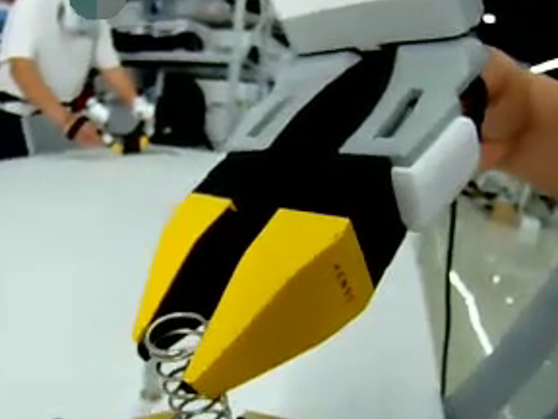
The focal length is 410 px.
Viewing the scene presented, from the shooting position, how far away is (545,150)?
0.189 metres

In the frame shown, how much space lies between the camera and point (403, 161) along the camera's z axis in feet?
0.321

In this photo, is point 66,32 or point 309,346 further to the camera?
point 66,32

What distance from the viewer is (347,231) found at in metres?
0.087

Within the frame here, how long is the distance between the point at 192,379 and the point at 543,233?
5248 mm

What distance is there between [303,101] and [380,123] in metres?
0.036

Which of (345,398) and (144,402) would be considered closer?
(144,402)

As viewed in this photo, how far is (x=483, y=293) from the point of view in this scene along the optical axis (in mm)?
2434

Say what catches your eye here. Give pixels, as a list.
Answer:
- spring [196, 412]

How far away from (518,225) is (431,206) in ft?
17.012

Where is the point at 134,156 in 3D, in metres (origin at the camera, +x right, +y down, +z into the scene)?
(-0.503, -0.192, 1.375)

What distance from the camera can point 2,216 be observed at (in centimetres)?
58.2

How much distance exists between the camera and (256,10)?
2841 mm

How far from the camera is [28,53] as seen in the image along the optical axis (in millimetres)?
1085

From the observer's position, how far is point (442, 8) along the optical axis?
0.379ft

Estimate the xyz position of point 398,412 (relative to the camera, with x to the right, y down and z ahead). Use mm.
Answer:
(103, 160, 296)

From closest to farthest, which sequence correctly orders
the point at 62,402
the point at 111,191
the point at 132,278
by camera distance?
the point at 62,402 → the point at 132,278 → the point at 111,191

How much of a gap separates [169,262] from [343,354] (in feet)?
1.012
